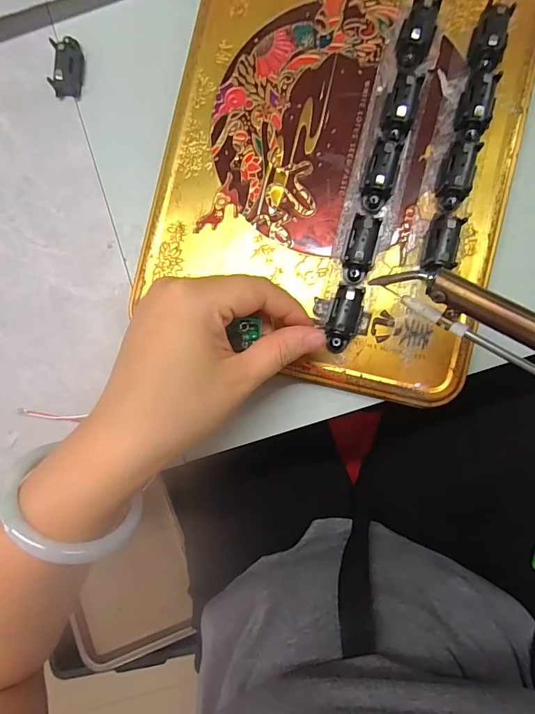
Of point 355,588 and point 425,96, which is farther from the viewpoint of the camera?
point 355,588

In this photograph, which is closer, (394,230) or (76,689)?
(394,230)

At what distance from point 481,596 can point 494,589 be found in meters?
0.020

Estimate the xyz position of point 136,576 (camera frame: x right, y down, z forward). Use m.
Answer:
(-0.258, 0.433, 0.814)

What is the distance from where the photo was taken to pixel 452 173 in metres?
0.212

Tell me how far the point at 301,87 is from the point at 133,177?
0.115 m

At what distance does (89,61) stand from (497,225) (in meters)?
0.267

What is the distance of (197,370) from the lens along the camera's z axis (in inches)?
6.70

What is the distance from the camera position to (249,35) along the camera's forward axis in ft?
0.774

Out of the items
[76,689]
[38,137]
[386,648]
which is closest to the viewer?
[38,137]

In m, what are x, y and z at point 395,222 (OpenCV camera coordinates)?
(0.070, -0.074, 0.226)

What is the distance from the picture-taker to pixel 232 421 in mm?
244

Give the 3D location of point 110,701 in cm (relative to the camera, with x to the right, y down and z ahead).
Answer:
(-35.3, 77.4, 92.8)

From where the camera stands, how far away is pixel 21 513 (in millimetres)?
188

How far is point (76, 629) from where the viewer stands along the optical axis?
2.507 feet

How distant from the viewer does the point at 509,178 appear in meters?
0.222

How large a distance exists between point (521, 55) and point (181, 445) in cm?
26.7

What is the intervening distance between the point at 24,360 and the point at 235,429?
142 mm

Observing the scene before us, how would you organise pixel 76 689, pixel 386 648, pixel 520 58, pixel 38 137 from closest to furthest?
pixel 520 58, pixel 38 137, pixel 386 648, pixel 76 689

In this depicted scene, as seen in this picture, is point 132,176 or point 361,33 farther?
point 132,176

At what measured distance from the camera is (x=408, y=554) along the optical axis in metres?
0.356

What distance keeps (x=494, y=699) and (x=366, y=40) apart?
36.4 cm

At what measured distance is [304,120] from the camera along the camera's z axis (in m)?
0.232
